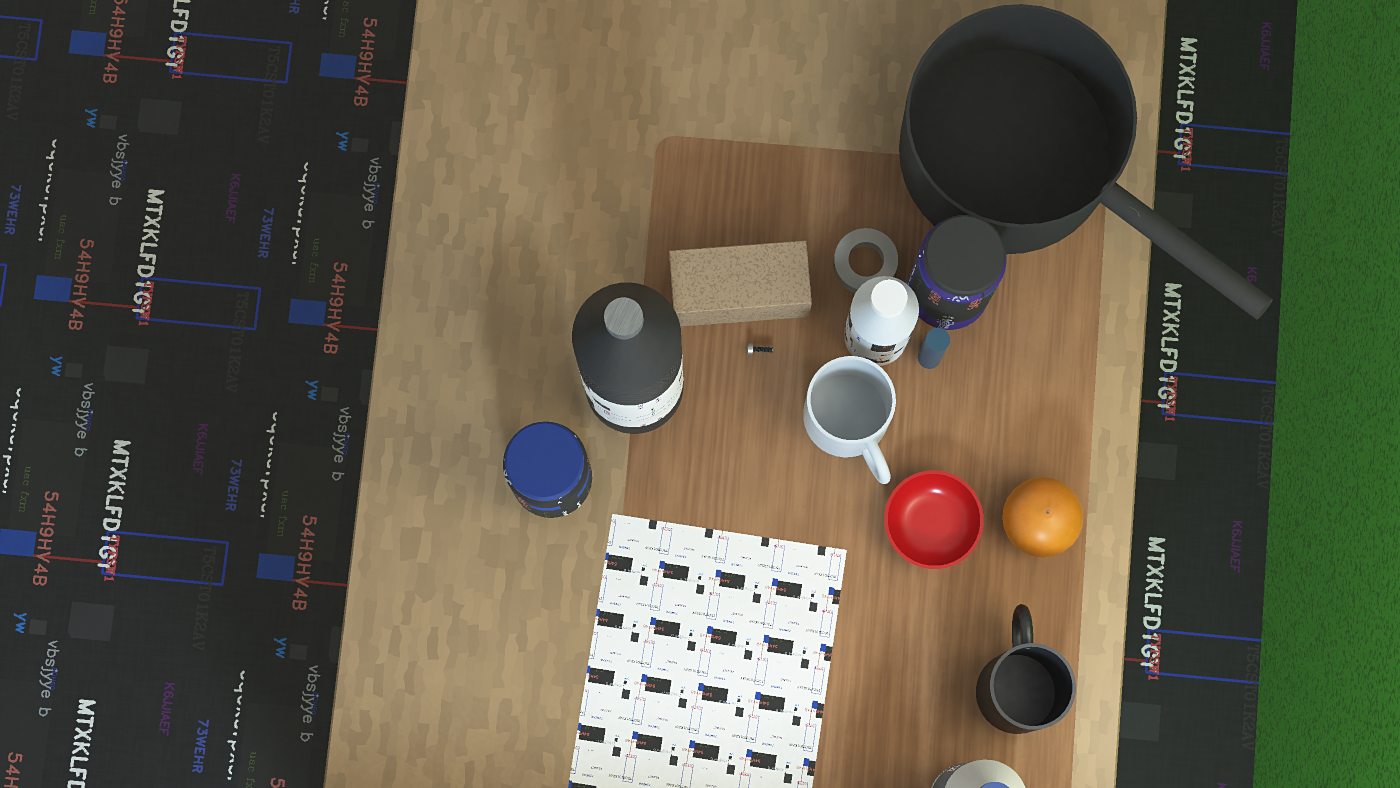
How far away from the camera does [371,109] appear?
3.16 metres

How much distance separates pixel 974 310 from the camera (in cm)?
215.3

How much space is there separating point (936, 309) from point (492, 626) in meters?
0.48

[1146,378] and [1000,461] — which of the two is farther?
[1146,378]

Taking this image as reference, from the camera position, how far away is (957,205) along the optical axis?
6.990 ft

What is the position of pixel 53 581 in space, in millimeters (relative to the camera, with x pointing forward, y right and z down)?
(3064, -798, 231)

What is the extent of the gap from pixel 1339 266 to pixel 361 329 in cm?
119.1

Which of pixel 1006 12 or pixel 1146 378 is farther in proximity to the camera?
pixel 1146 378

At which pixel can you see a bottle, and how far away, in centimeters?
[881, 320], 208.9 centimeters

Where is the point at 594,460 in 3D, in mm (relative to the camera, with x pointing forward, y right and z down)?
(2210, -94, 59)

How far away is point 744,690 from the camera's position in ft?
7.14

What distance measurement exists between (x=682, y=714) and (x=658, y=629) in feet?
0.25

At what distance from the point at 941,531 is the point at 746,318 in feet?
0.84

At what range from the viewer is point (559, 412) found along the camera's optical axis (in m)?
2.22

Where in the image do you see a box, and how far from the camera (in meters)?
(740, 283), 2.174 meters

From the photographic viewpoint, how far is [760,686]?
217.6 cm

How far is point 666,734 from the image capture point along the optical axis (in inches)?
85.40

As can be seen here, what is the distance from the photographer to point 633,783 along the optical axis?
85.12 inches

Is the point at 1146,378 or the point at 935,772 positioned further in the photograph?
the point at 1146,378
